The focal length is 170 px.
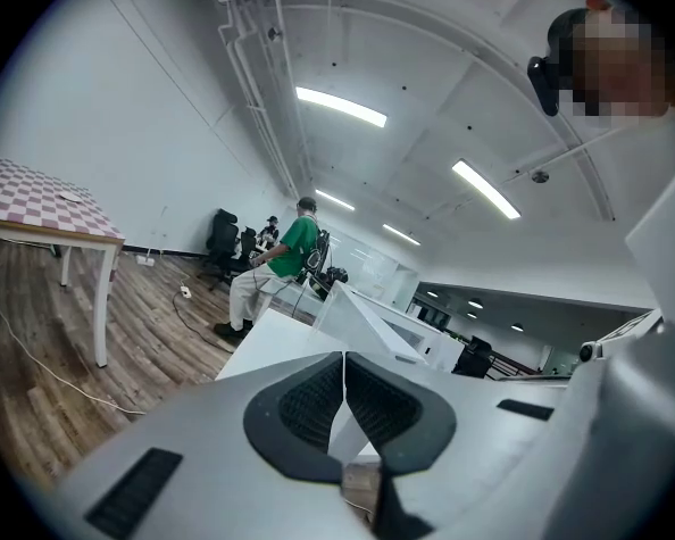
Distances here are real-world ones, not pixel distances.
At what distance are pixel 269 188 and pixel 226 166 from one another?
1.788m

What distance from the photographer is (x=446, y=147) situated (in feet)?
7.341

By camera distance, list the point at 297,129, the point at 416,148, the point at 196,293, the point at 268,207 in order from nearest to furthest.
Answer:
1. the point at 196,293
2. the point at 416,148
3. the point at 297,129
4. the point at 268,207

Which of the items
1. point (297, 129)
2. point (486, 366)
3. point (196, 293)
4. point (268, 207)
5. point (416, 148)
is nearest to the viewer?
point (486, 366)

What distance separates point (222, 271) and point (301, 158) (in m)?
3.634

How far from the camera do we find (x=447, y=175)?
283.3cm

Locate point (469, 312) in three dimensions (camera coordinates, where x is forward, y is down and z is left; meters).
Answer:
(4.787, 1.410, -4.405)

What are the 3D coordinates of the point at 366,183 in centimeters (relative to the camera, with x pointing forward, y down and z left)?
(473.0, -255.9, -84.3)

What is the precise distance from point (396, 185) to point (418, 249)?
2233 mm

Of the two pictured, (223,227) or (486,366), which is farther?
(223,227)

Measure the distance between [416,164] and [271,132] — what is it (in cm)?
290.4

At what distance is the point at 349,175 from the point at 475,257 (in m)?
4.117

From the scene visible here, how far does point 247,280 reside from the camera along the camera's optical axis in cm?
140.7

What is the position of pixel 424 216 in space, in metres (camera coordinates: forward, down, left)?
(4.781, -1.641, -2.643)

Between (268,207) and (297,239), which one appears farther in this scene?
(268,207)

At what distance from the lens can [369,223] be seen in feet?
17.530

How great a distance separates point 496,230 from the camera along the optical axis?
314.6 centimetres

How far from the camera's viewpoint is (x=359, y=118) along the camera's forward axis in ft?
8.445

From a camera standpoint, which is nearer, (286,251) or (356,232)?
(286,251)

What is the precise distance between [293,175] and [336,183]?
1.378m

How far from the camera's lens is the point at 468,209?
3.304m

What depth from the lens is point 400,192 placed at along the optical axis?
4.315 metres

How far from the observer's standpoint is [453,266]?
4.166 meters
